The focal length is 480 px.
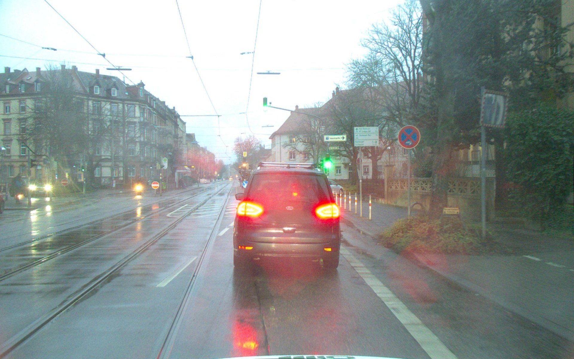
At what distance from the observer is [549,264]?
8.61 meters

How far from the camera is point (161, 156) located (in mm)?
42388

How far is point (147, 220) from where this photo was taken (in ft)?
138

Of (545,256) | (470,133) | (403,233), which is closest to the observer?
(545,256)

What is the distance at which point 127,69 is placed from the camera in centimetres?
3352

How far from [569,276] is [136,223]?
38707mm

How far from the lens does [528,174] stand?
1288 centimetres

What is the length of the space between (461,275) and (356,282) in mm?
2147

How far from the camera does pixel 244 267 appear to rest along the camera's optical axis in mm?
7514

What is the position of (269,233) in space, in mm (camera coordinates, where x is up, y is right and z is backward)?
(-849, -346, -7529)

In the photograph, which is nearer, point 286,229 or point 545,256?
point 286,229

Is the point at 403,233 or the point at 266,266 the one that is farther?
the point at 403,233

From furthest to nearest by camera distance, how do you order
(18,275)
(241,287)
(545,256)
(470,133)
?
(470,133) > (545,256) > (18,275) > (241,287)

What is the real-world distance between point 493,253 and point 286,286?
483 centimetres

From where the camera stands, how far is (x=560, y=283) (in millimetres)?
7253

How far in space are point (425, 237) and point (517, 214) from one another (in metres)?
6.83

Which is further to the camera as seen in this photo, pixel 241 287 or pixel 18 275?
pixel 18 275

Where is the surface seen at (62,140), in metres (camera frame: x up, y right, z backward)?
(3.66, -24.36, -51.30)

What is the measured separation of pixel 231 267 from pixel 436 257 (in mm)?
4551

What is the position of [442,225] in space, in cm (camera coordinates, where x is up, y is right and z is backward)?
(-105, 338, -1080)

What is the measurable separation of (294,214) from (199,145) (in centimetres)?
3669

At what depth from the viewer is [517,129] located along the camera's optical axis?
12.9m

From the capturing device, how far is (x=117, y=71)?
109 feet
